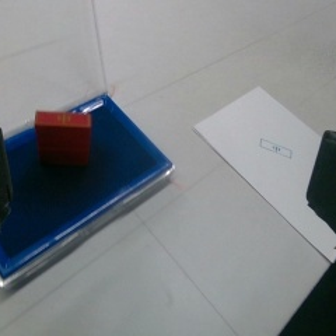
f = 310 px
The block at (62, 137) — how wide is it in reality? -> 3.3 cm
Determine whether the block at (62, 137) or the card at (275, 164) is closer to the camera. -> the block
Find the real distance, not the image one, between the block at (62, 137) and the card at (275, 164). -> 18.2 cm
